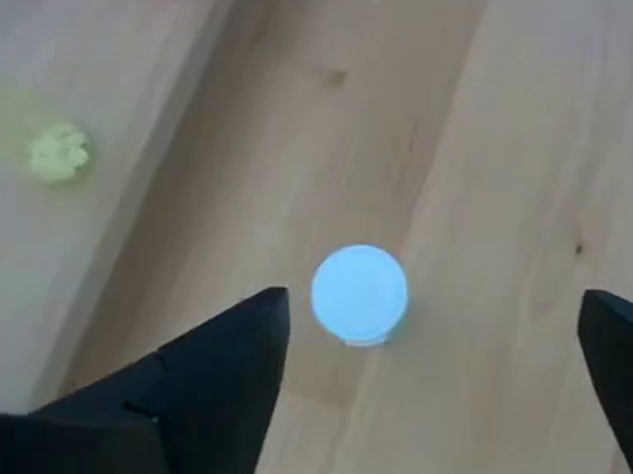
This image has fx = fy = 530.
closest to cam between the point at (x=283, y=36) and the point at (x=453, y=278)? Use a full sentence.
In the comparison between the point at (x=283, y=36) and the point at (x=453, y=278), the closer to the camera is the point at (x=453, y=278).
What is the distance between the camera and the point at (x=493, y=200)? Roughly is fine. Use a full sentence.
The point at (x=493, y=200) has a depth from the camera of 20 cm.
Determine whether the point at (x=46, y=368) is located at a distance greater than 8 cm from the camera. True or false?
true
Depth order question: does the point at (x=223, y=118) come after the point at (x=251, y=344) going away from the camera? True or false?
true
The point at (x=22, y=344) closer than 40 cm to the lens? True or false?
true
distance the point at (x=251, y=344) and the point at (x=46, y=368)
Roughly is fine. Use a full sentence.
As the crow flies, the point at (x=251, y=344) to the point at (x=46, y=368) is 12 cm.
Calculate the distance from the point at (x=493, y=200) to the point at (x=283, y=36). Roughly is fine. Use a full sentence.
In the real scene, the point at (x=493, y=200) and the point at (x=283, y=36) are separated by 12 cm, point to point.
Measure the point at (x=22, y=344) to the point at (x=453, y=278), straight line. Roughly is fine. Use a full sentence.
In the real scene, the point at (x=22, y=344) and the point at (x=453, y=278) are separated by 15 cm, point to point.
